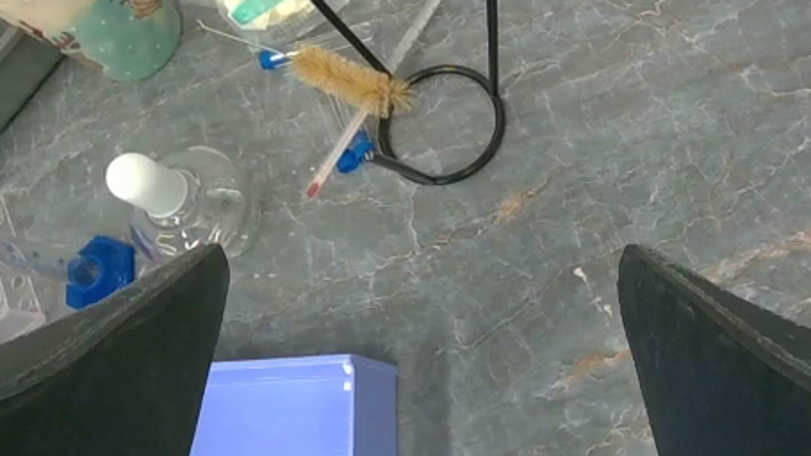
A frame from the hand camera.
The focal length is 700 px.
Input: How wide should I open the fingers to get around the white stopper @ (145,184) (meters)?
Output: 0.027 m
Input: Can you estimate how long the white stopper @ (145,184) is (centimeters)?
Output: 4.6 cm
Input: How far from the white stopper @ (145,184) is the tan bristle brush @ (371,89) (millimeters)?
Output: 141 mm
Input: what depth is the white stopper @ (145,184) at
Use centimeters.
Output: 37.6 cm
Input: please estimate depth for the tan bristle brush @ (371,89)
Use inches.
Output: 16.8 in
